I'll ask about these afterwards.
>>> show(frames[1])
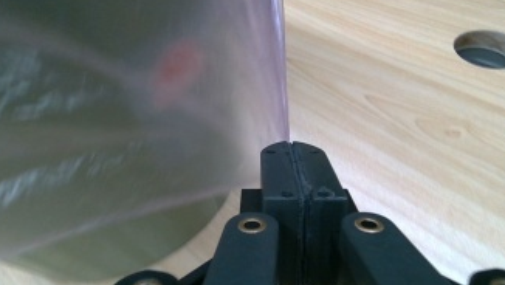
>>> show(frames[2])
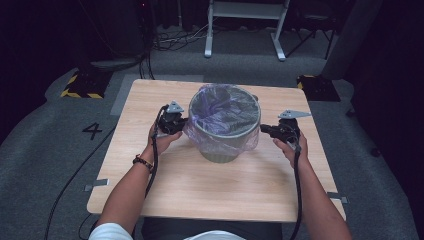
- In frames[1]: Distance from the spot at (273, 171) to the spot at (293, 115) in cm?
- Around 15.3 centimeters.
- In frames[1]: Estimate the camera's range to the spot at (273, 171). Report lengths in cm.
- About 9.2 centimeters from the camera.
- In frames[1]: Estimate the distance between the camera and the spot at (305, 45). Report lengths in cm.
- 28.7 centimeters, roughly.
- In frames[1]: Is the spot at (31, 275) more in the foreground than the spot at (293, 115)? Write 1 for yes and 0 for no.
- 1
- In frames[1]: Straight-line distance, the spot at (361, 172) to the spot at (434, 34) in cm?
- Straight line: 15.5 centimeters.
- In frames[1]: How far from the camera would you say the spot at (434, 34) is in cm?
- 27.5 centimeters.
